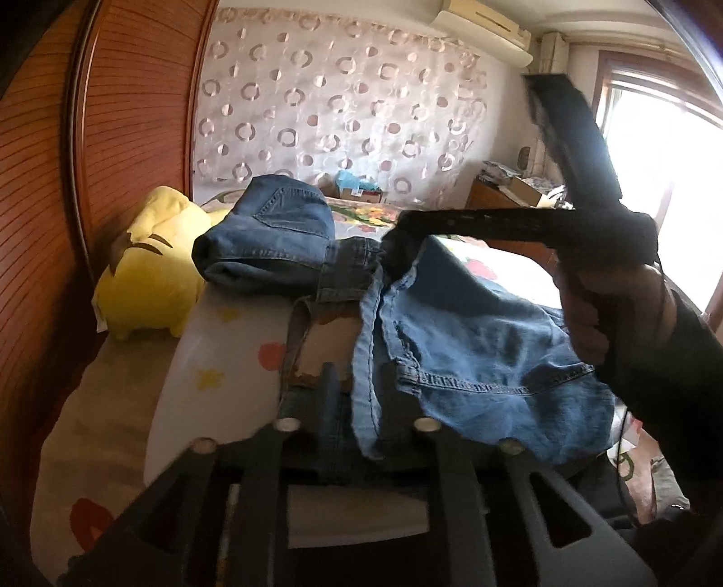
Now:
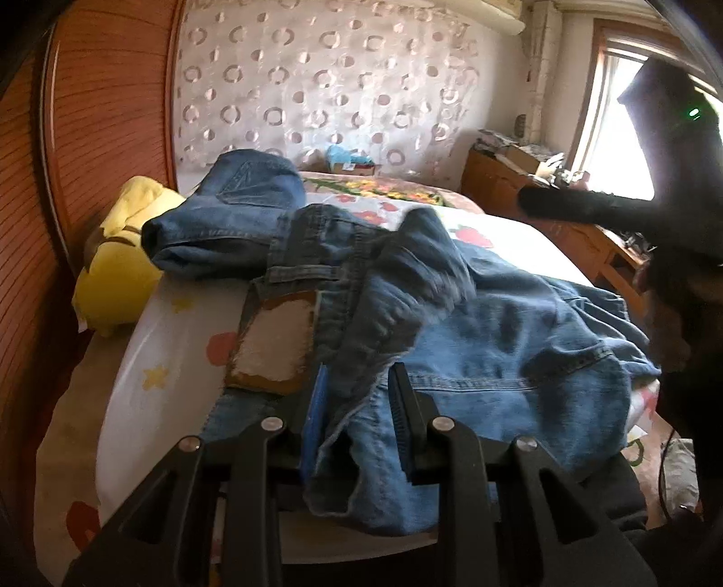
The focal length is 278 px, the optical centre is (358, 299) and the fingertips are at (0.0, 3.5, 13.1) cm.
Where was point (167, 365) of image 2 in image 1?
[221, 368]
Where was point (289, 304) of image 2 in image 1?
[340, 320]
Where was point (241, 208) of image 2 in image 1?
[285, 232]
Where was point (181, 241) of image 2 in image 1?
[234, 257]
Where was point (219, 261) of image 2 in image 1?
[267, 279]
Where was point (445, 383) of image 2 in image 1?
[466, 385]
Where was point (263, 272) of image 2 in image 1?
[311, 291]
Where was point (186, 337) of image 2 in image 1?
[237, 344]
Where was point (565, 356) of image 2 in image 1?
[557, 370]
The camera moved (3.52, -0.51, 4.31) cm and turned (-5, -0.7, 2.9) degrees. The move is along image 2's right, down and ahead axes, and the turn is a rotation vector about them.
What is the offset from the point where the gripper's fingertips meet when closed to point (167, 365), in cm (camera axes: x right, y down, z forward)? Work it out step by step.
Match in image 1: (221, 368)
Lens distortion: too large to triangulate
Estimated depth ≈ 17.1 cm
Right of the camera ≈ -14.6 cm
Down from the camera ≈ 5.0 cm
Offset = (right, down, depth) - fingertips = (-14.6, 5.0, 17.1) - (0.0, 3.5, 13.1) = (-14.6, 1.5, 4.0) cm
Between the fingers? no
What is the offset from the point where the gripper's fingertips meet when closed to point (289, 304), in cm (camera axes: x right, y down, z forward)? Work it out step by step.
Match in image 1: (340, 320)
Lens distortion: small
Without the rotation = (340, 320) rotated by (5, 0.7, -2.9) degrees = (344, 296)
Shift in x = 344 - 289 = 55 px
Pixels from centre = 344 - 358 = -14 px
Depth = (focal length · move right - pixels from centre · move ahead) / shift = (278 · 3.52 - (-14) · 4.31) / 55 = (978.56 - (-60.34)) / 55 = 1038.9 / 55 = 18.9 cm
Right of the camera = (x - centre x) · depth / focal length = (289 - 358) · 18.9 / 278 = -4.7 cm
Down from the camera = (y - centre y) · depth / focal length = (304 - 299) · 18.9 / 278 = 0.3 cm
Offset = (right, down, depth) - fingertips = (-4.7, 0.3, 18.9) - (0.0, 3.5, 13.1) = (-4.7, -3.2, 5.8) cm
Between the fingers? no
